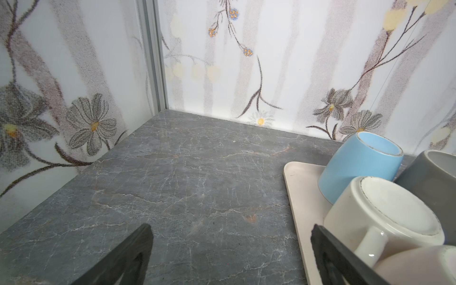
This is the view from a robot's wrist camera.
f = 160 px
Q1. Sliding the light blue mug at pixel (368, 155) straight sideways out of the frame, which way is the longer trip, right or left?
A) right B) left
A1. B

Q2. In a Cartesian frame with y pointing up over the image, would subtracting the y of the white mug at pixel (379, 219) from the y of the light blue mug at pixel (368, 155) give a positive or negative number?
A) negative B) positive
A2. B

